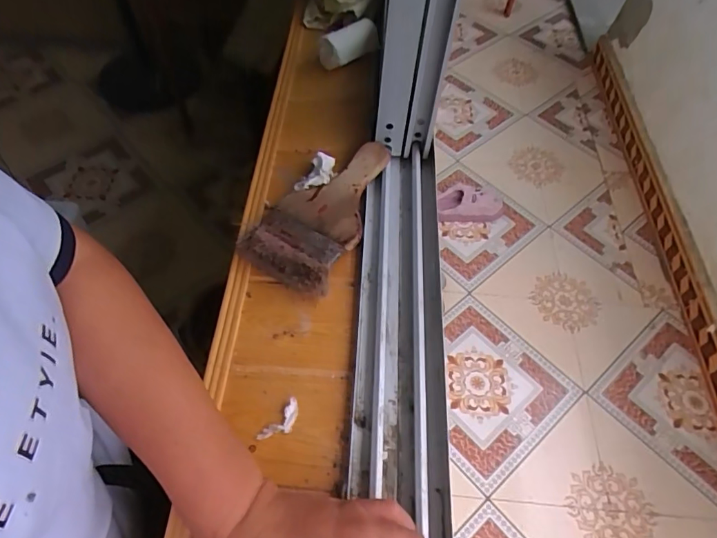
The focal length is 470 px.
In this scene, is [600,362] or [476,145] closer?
[600,362]

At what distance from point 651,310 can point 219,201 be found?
145.5cm

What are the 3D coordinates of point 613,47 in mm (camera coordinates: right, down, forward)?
(1014, -888, 1987)

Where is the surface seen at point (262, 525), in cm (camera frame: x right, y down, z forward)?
(-5.8, 15.4, 27.8)

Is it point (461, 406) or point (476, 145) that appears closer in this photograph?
point (461, 406)

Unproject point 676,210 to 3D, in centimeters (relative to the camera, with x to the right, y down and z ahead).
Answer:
(100.4, -18.4, 157.6)

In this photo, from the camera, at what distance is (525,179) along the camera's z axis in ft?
5.934

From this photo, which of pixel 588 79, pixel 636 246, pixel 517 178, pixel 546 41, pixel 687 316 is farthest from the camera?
pixel 546 41

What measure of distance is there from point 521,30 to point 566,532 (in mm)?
2115

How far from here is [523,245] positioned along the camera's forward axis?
161.6 cm

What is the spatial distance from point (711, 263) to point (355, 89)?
1283 millimetres

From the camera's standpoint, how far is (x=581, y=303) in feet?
4.900

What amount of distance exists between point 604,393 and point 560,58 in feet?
5.338

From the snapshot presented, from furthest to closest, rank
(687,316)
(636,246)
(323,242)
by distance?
(636,246), (687,316), (323,242)

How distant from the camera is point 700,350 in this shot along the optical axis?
138.4cm

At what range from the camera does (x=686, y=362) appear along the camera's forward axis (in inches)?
54.32

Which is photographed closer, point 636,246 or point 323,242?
point 323,242

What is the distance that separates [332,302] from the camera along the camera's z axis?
438 millimetres

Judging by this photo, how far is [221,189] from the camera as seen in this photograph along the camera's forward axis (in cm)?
173.2

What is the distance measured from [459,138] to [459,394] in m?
1.059

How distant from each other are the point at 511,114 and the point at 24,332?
79.76 inches

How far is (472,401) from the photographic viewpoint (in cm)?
130.4

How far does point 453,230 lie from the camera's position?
5.354 feet
